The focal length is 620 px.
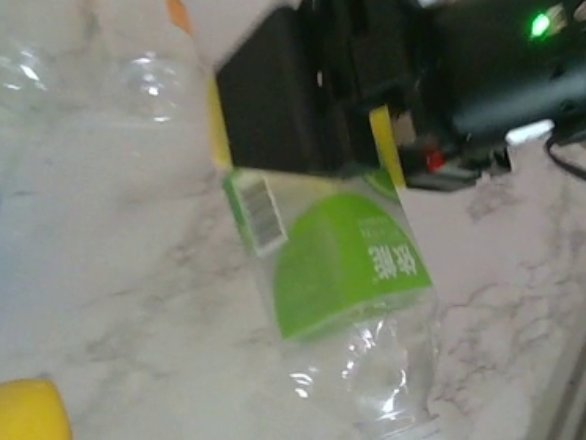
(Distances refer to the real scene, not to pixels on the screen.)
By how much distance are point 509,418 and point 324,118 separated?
0.235 m

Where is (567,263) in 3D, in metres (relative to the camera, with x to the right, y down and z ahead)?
(0.205, 0.032, 0.437)

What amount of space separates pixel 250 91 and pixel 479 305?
0.780 feet

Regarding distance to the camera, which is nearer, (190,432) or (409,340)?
(409,340)

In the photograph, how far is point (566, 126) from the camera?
0.195 metres

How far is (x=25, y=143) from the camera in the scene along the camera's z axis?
33.6 cm

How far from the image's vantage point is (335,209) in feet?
0.736

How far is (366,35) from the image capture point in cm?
19.0

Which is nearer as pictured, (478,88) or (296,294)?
(478,88)

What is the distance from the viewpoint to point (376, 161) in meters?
0.205

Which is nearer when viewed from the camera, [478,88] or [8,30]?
[478,88]

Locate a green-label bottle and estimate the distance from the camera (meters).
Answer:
(341, 307), 0.215 meters

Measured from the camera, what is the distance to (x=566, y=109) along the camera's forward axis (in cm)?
18.7

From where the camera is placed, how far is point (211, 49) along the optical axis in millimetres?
426

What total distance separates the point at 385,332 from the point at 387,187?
5.6 centimetres

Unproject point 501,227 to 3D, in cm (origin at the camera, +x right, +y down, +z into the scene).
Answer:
(15.2, 0.5, 43.3)

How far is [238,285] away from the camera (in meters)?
0.332
